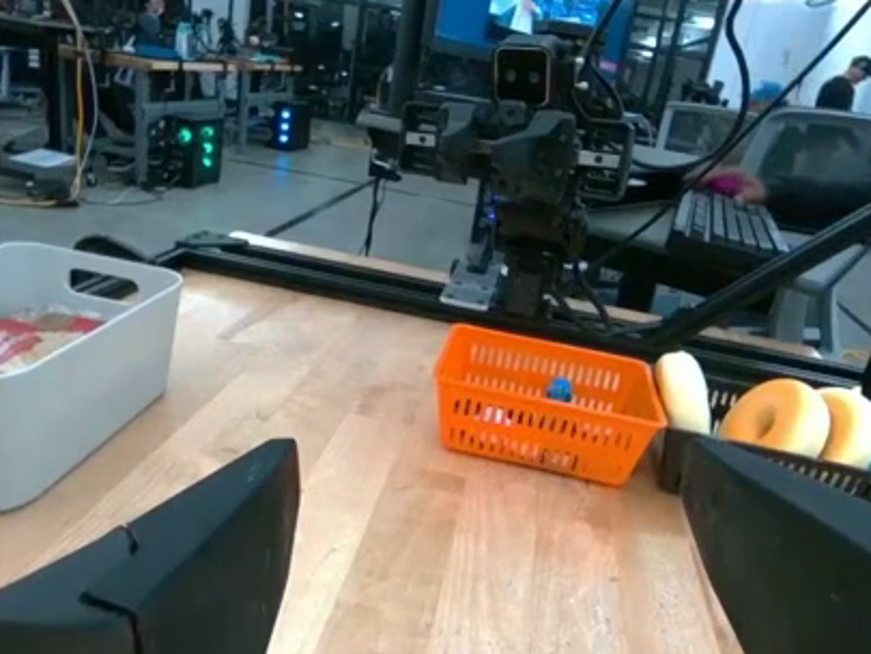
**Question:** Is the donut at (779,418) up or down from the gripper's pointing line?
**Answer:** Shift down.

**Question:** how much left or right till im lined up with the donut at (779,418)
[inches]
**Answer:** For the donut at (779,418): 9.0 inches right.

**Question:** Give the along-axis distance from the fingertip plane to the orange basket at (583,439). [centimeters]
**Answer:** I'd say 30.8 centimeters.

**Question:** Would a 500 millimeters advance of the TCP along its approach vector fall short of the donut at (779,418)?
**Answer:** no

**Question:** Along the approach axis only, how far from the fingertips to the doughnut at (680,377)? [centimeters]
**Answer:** Estimated 33.6 centimeters.

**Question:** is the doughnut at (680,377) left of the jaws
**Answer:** no

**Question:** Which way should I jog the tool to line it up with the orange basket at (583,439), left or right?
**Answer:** I'd say right.

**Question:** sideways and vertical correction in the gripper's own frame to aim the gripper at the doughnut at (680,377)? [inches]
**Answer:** Shift 6.3 inches right and 5.0 inches down.

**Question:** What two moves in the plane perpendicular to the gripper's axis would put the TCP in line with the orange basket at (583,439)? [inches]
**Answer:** Move 3.6 inches right and 6.3 inches down.

